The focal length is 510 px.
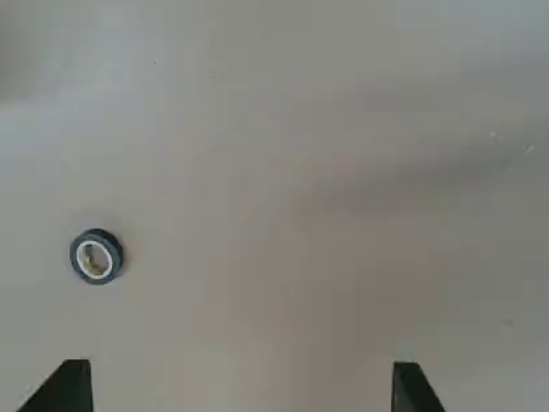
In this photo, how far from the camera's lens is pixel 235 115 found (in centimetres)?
50.0

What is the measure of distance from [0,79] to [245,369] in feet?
1.273

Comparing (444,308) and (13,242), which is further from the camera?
(444,308)

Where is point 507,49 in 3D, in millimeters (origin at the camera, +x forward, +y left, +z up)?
(495, -227, 153)

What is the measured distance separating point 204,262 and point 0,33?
0.294 metres

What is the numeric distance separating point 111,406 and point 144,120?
0.322m

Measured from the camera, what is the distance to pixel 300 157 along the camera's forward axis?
51.2 centimetres

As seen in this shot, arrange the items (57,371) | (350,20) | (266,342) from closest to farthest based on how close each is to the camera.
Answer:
(57,371) < (350,20) < (266,342)

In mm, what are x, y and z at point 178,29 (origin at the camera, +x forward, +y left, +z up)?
(479, 90, 166)

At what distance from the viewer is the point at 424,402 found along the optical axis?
0.115 m

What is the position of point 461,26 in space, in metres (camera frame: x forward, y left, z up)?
(0.488, -0.180, 0.172)

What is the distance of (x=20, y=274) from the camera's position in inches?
20.84

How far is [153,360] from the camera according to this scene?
21.99 inches

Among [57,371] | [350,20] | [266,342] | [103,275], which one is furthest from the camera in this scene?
[266,342]

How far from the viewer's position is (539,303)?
563 millimetres

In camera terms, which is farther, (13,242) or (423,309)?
(423,309)

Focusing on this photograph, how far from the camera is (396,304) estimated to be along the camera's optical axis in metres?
0.556

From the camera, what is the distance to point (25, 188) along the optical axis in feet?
1.669

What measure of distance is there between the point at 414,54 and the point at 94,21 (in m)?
0.306

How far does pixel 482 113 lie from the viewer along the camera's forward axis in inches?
20.06

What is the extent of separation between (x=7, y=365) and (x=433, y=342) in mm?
470

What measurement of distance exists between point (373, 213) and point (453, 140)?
0.109 meters
